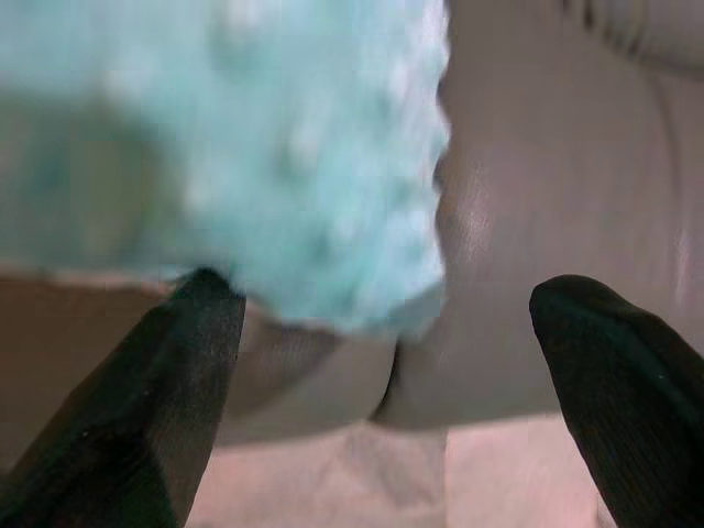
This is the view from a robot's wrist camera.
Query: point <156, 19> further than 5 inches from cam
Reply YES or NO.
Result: NO
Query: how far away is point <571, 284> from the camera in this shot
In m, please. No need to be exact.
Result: About 0.09 meters
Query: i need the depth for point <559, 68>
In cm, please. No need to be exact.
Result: About 26 centimeters
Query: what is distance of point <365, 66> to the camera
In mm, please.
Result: About 83 millimeters
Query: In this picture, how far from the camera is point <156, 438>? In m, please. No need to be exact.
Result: About 0.06 meters
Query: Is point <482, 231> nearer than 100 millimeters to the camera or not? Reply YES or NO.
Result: NO
